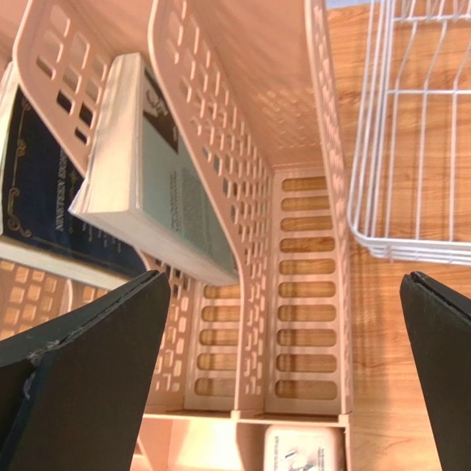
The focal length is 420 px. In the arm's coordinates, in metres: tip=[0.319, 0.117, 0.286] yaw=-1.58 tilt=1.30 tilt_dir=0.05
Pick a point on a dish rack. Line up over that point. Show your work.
Dish rack: at (254, 358)
Spot straight below the gripper: (339, 366)
Offset right in the image ≈ -0.070 m
Offset up in the image ≈ 0.003 m
Image right, in the arm's axes = (cos(yaw), sin(yaw)) = (cos(-1.58), sin(-1.58)) = (-0.009, -1.000)
Image up, in the arm's axes = (-sin(yaw), cos(yaw)) = (1.000, -0.009)
Move = offset right · image right + offset up · image up = -0.070 · (-0.009, -1.000) + 0.003 · (1.000, -0.009) = (0.004, 0.070) m
Target = tip + move = (0.319, 0.117) + (0.004, 0.070) = (0.323, 0.187) m
Length of the move = √(0.004² + 0.070²) = 0.070 m
Lined up to begin with (within 0.02 m)? 0.070 ≥ 0.02, so no
